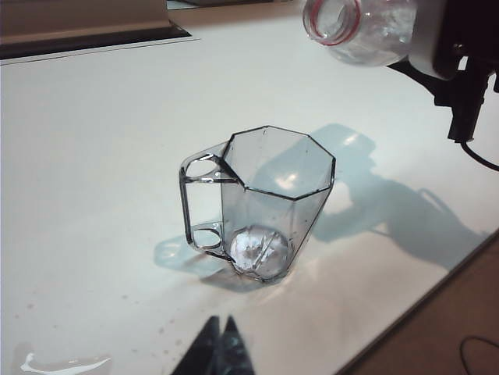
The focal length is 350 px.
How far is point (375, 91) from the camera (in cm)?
58.5
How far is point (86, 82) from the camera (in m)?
0.48
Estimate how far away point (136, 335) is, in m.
0.24
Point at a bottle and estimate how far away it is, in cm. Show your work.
Pixel: (368, 33)
Edge pixels: (307, 33), (411, 33)
Span in pixels = 411 - 307 = 104 px
Physical span ≈ 7.0 cm
Distance = focal length · physical span / span in pixels = 350 · 7.0 / 104 = 23.6 cm
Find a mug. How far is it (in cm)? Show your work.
Pixel: (274, 173)
Edge pixels: (218, 256), (280, 128)
Span in pixels = √((280 - 218)² + (256 - 128)²) = 142 px
Physical span ≈ 11.3 cm
Distance = focal length · physical span / span in pixels = 350 · 11.3 / 142 = 27.9 cm
